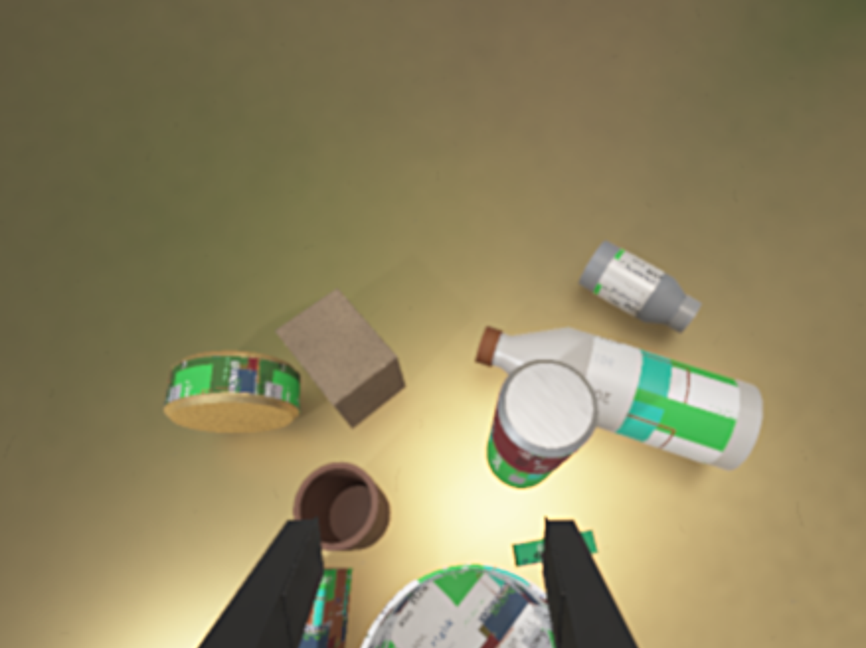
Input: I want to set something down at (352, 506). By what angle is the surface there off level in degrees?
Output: 0°
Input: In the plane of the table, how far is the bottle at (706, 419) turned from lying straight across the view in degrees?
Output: 21°
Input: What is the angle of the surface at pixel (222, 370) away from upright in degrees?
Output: 80°
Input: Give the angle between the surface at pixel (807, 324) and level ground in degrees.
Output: 0°
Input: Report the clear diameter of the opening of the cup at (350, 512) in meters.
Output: 0.042 meters
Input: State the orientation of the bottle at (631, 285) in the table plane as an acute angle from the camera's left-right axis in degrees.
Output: 37°
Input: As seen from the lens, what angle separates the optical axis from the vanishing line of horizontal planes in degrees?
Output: 64°
